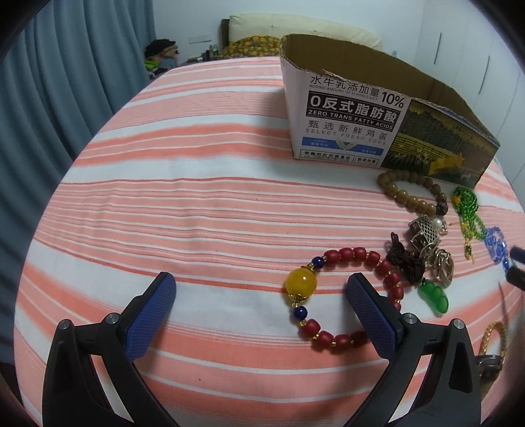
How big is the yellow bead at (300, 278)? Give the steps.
True span: about 1.4 cm
Edge pixels: (298, 294), (302, 267)
Span in the image = sqrt((302 - 298)^2 + (294 - 267)^2) = 27 px
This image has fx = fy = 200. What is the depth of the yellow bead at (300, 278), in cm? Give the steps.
Distance from the camera = focal length * true span / span in the image = 200 * 1.4 / 27 = 10.4 cm
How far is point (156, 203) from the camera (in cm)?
14.4
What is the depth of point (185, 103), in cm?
24.9
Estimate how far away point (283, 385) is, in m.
0.077
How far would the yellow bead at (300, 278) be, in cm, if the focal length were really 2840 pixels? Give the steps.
Distance from the camera = focal length * true span / span in the image = 2840 * 1.4 / 27 = 147.3 cm
